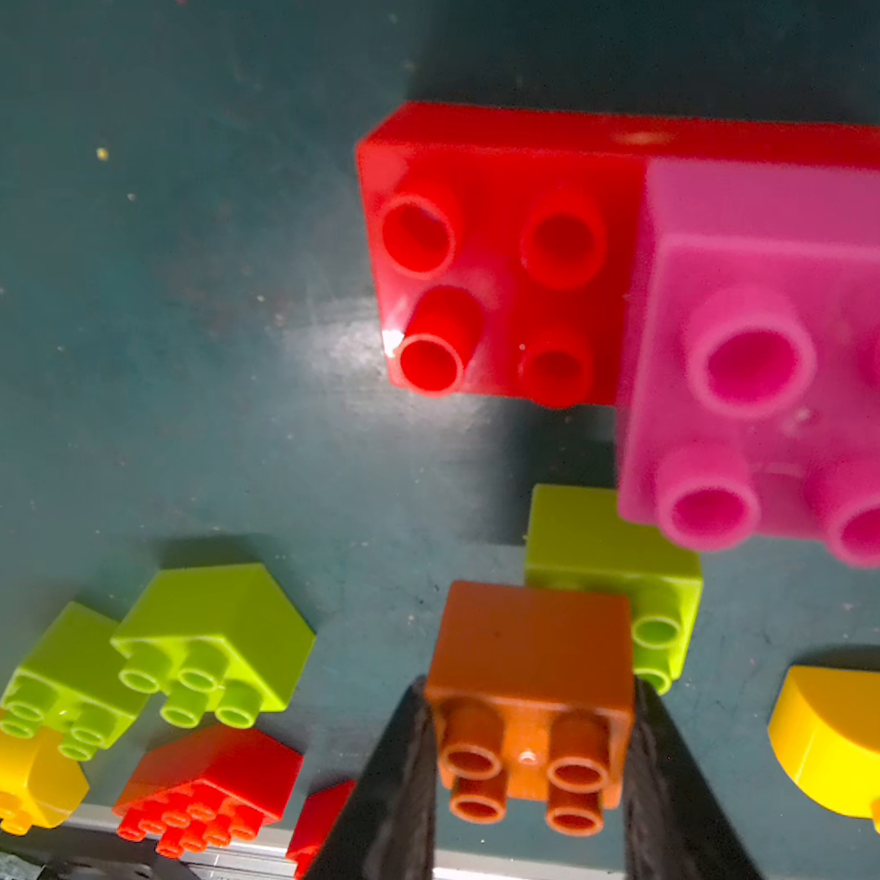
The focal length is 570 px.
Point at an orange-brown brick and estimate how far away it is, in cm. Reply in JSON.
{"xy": [528, 690], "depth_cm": 8.3}
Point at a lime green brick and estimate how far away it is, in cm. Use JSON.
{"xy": [589, 550], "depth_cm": 9.9}
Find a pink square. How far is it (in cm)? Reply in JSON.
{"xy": [846, 303], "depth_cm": 4.7}
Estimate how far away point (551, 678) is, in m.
0.084
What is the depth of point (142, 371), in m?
0.111
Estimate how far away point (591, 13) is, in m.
0.070
